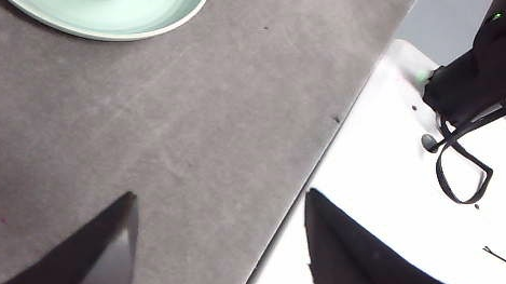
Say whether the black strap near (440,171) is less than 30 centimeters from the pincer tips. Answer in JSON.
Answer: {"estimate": false}
